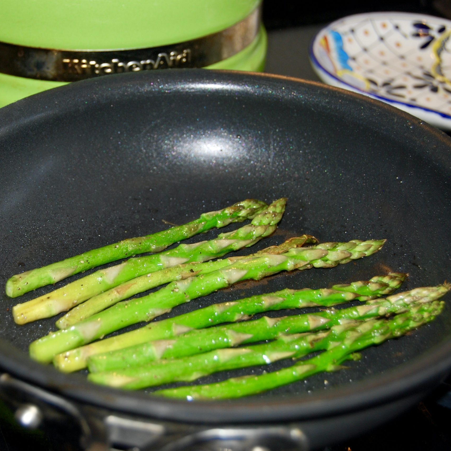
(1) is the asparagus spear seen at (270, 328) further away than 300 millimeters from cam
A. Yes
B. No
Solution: A. Yes
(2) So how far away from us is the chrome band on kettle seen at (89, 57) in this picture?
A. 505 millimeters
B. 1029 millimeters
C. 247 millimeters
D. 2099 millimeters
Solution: A. 505 millimeters
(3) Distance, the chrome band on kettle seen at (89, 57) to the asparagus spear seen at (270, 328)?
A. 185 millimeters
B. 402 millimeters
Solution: A. 185 millimeters
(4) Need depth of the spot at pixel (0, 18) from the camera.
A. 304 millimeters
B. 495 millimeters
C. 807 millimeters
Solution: B. 495 millimeters
